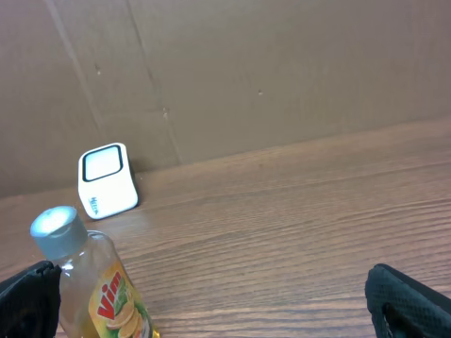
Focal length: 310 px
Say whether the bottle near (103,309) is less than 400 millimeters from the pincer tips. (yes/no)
yes

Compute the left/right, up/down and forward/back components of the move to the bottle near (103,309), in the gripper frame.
left by 86 millimeters; down by 115 millimeters; forward by 86 millimeters

